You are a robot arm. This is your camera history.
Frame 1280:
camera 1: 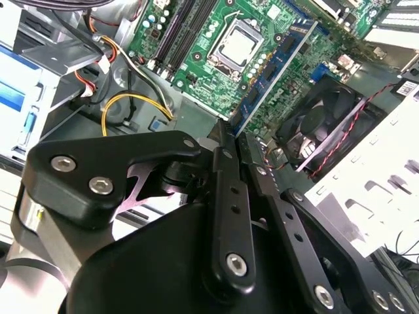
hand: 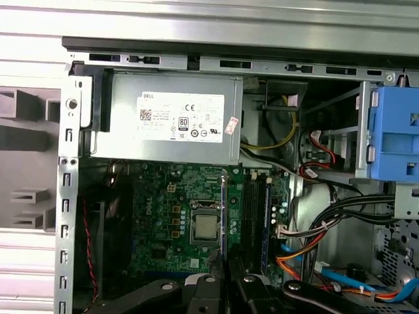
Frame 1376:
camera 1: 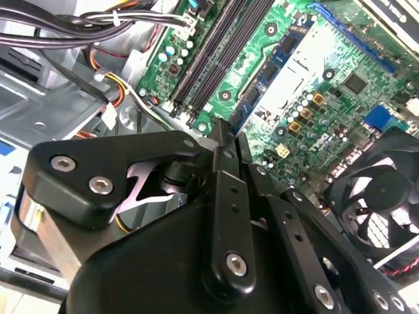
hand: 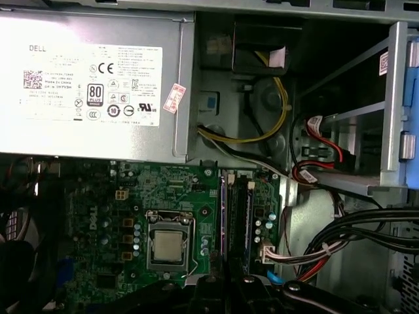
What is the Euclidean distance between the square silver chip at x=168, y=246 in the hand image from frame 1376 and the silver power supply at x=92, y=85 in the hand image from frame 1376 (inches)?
7.6 in
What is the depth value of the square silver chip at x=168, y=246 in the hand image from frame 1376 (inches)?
10.9 in
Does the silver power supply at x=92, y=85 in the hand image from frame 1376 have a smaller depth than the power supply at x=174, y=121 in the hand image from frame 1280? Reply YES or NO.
YES
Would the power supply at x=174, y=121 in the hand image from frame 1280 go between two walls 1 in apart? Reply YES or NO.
NO
